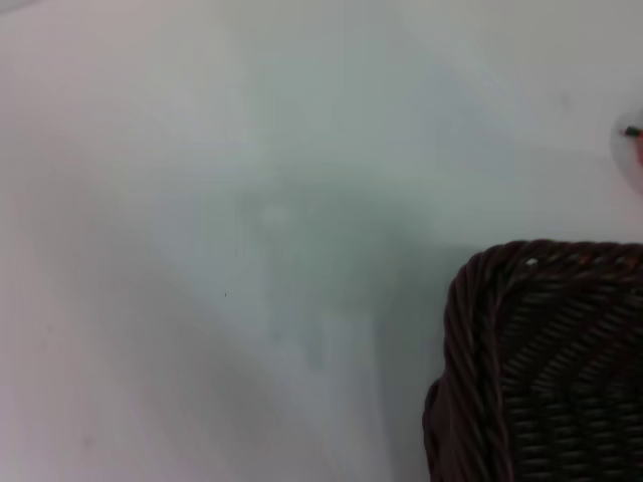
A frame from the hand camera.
Query: How far does the camera sit from point column 263, row 254 in inches?
Result: 13.7
Query: For point column 567, row 40 and point column 247, row 231, whose distance to the camera is larger?
Result: point column 567, row 40
Query: Find the distance between point column 247, row 231 and point column 567, row 40. Use inches.
Result: 10.5
Query: How far away does point column 518, row 128 sit from the point where this was shot in inches?
Result: 15.8
Query: Not the pixel distance, the real one: how far is point column 615, row 217 from point column 518, row 128 in inches?
Result: 3.3
Query: How far is point column 398, row 201 from me, looking through this camera in inches?
Result: 14.3
Query: What is the distance between the camera and point column 460, row 53 in inches?
Result: 16.2
Query: camera to point column 615, row 217 distance pls
Use inches.
Result: 15.6
